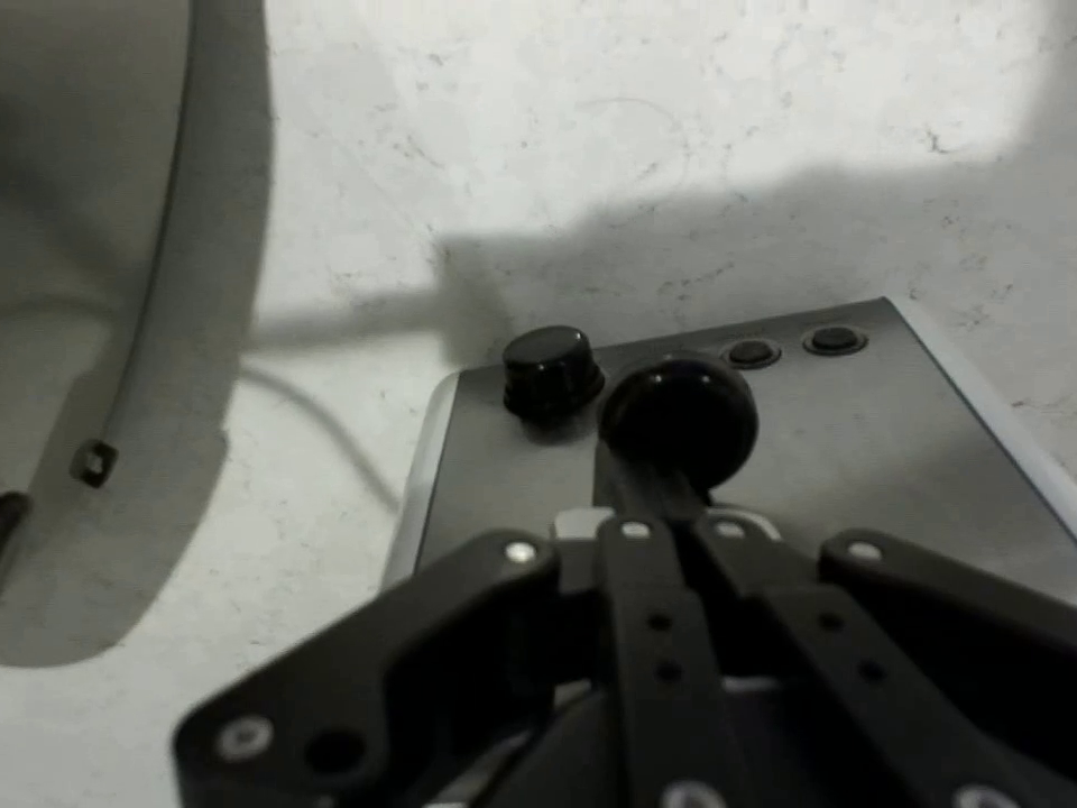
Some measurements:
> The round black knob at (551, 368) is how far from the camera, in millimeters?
In this image, the depth of the round black knob at (551, 368) is roughly 221mm.
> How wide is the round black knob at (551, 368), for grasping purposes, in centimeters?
A grasp on the round black knob at (551, 368) requires a jaw opening of about 2.6cm.
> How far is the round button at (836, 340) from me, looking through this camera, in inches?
The round button at (836, 340) is at a depth of 8.8in.
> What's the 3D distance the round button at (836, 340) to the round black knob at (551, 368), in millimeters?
The straight-line distance between the round button at (836, 340) and the round black knob at (551, 368) is 78mm.
